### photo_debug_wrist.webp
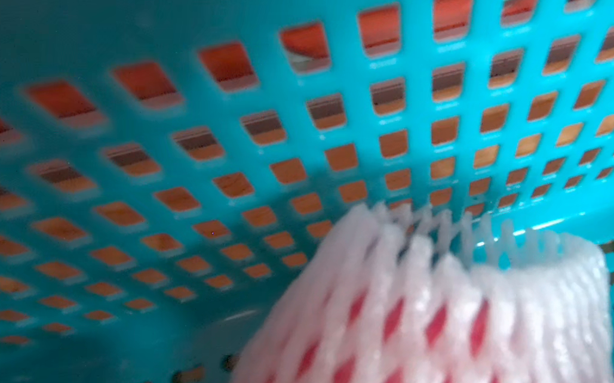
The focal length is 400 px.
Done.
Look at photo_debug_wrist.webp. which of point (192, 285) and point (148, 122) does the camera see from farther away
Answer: It would be point (192, 285).
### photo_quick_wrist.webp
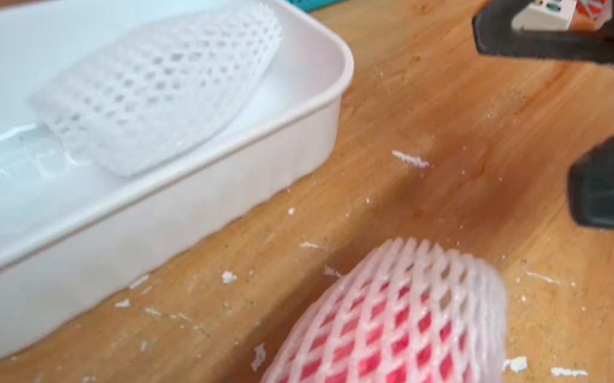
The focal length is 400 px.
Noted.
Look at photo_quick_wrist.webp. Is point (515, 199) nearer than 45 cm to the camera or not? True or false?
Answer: True
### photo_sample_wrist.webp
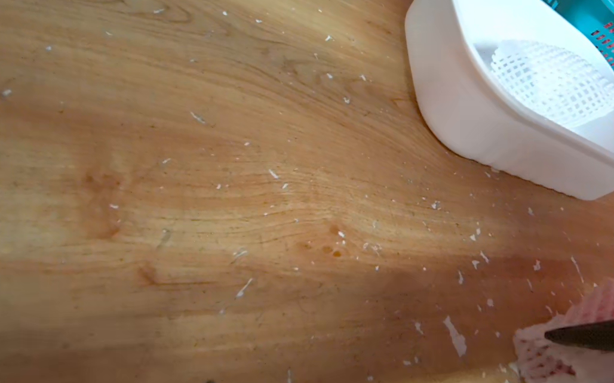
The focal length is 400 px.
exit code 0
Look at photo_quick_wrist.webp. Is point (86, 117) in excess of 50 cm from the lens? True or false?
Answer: False
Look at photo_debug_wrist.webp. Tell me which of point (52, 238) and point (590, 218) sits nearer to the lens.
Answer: Looks like point (52, 238).
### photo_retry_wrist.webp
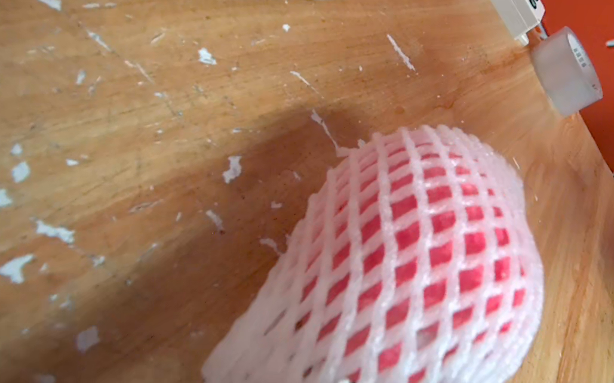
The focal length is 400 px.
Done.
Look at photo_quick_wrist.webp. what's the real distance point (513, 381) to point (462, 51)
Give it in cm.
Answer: 30.6 cm
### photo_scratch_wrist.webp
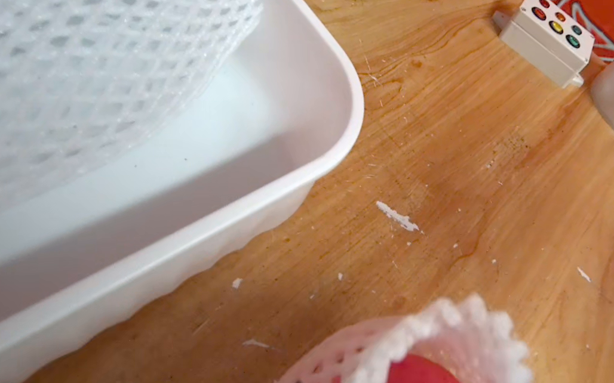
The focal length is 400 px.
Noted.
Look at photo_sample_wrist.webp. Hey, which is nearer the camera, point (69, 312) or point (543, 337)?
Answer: Point (69, 312) is in front.
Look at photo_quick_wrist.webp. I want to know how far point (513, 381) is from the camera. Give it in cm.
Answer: Looks like 17.7 cm.
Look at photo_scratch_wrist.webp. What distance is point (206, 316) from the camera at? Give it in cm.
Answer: Looks like 18.3 cm.
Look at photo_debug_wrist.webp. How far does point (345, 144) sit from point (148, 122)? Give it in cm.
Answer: Looks like 3.1 cm.
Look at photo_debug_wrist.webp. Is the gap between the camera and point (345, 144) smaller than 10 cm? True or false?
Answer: True
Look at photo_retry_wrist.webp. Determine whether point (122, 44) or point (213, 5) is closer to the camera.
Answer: The closer one is point (122, 44).
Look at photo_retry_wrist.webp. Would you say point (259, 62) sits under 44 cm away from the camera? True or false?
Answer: True
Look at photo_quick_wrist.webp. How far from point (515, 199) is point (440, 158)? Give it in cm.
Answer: About 6.0 cm apart.
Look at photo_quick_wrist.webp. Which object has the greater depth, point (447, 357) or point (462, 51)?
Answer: Point (462, 51) is the more distant one.
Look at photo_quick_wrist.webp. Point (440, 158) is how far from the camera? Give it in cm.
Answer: 28.0 cm from the camera.
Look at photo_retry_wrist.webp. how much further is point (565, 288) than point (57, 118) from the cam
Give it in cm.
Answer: Estimated 15.1 cm.
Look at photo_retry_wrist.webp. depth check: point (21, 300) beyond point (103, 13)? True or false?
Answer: False
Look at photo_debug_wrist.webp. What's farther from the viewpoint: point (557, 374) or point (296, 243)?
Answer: Point (296, 243) is deeper.
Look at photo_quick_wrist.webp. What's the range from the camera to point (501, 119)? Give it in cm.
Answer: The camera is 30.8 cm from point (501, 119).
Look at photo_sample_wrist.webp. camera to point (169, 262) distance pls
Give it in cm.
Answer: Somewhere near 16.3 cm.
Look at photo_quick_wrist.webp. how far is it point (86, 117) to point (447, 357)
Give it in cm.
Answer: roughly 20.9 cm
